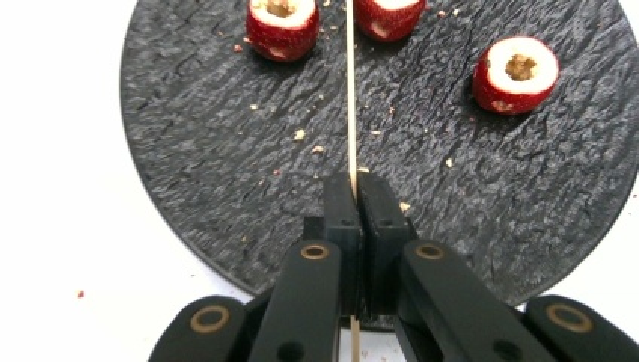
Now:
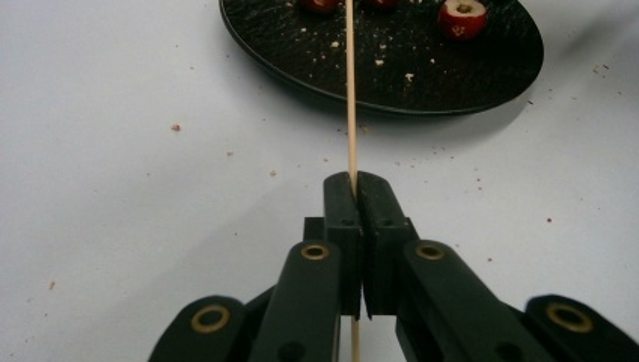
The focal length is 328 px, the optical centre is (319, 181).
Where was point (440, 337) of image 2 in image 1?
on the gripper
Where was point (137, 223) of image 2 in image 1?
out of view
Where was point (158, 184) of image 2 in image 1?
out of view
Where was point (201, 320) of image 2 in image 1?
on the gripper
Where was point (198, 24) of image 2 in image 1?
[113, 81]
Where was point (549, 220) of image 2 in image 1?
out of view
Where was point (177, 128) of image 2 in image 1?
[81, 293]
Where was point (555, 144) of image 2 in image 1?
[609, 312]
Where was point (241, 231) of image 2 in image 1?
out of view
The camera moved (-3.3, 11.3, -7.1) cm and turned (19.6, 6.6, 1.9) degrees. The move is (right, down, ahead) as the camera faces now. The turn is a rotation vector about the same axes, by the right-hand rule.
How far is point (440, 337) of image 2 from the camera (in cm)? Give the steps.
Same point in image 1: it moves with the camera, so can't triangulate
Estimated depth ≈ 5.4 cm
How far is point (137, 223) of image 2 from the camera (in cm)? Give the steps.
Same point in image 1: out of view, so can't triangulate
Estimated depth ≈ 13.5 cm
